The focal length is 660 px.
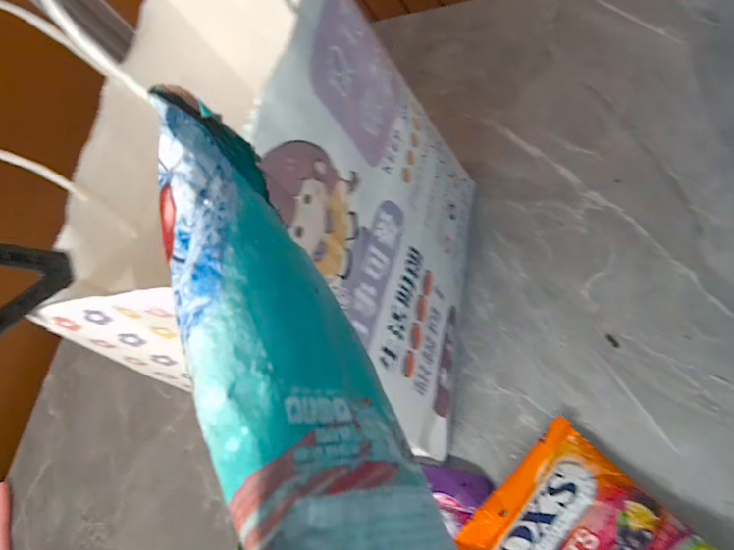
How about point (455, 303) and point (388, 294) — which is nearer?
point (388, 294)

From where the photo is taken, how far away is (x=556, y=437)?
0.437 meters

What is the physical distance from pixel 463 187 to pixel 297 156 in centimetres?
21.7

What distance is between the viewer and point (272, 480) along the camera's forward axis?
0.304 ft

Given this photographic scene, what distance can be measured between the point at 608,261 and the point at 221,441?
42.1 cm

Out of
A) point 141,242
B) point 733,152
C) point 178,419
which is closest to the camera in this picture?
point 141,242

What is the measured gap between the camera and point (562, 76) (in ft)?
1.799

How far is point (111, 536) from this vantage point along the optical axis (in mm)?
585

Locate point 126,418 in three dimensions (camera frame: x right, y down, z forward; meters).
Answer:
(-0.242, 0.132, 0.635)

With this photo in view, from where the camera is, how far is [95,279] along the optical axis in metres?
0.350

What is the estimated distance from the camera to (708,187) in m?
0.463

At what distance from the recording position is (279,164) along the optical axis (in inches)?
11.81

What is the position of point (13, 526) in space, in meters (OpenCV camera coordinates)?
(-0.368, 0.244, 0.651)

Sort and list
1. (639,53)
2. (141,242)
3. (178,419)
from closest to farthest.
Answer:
(141,242)
(639,53)
(178,419)

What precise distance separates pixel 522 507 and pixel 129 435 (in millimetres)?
379

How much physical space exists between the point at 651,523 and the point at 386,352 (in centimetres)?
15.7

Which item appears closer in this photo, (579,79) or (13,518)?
(579,79)

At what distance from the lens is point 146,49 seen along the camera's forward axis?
39.6 cm

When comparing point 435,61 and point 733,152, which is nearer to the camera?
point 733,152

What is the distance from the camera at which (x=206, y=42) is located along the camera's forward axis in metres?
0.409

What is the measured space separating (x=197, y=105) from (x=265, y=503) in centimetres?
7.2

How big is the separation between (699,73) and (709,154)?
0.210 feet

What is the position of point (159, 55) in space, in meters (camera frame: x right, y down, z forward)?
(-0.135, -0.133, 0.401)
